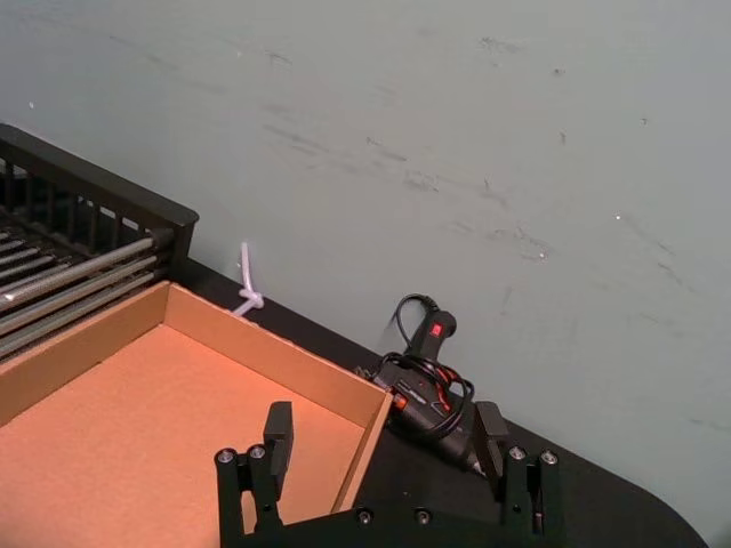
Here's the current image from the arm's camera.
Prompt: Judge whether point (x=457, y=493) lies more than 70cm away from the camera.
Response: No.

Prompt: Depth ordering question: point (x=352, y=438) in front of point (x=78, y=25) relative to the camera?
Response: Yes.

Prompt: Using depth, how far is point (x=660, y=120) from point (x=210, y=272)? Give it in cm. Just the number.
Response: 41.4

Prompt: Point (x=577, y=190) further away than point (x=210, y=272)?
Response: No.

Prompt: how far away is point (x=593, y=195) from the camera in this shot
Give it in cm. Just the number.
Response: 34.1

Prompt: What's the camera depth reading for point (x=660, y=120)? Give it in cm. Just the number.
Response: 31.2

